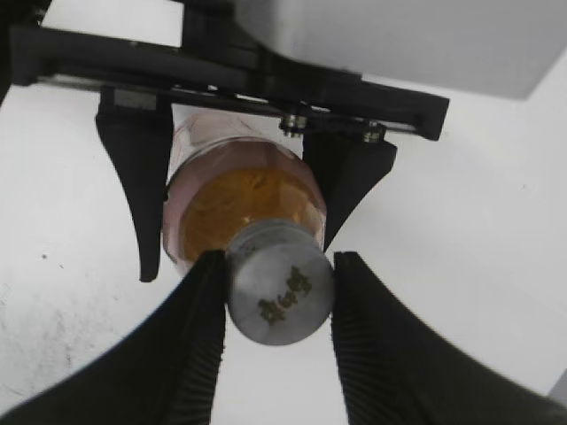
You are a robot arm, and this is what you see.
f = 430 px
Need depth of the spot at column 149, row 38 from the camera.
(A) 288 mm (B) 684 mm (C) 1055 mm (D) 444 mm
A
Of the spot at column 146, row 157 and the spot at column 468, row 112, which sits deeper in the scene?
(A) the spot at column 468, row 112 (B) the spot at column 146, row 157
A
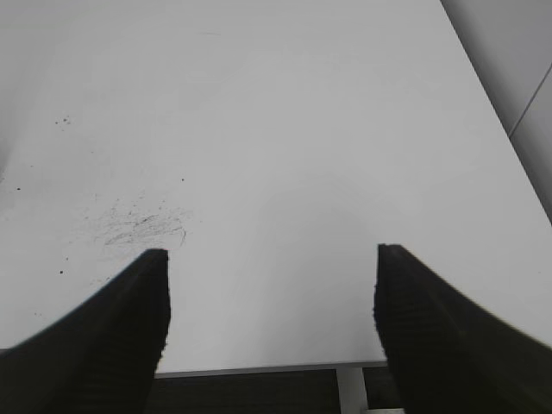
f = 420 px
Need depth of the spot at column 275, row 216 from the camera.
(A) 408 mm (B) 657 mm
A
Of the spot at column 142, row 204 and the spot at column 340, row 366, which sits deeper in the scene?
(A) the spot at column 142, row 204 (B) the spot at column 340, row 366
A
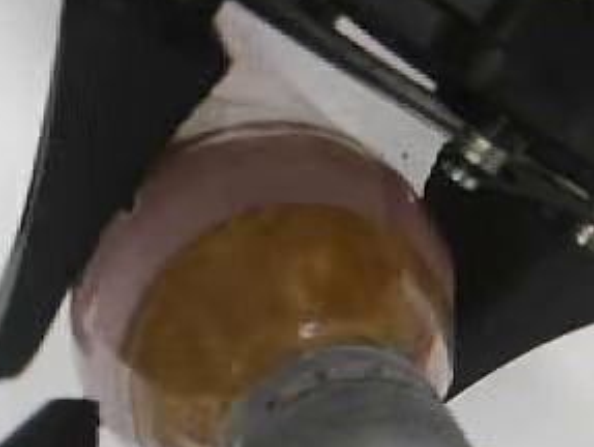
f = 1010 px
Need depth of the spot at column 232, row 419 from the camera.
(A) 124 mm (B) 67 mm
A
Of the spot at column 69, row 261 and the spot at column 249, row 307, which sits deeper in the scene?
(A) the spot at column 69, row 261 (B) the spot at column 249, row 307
A
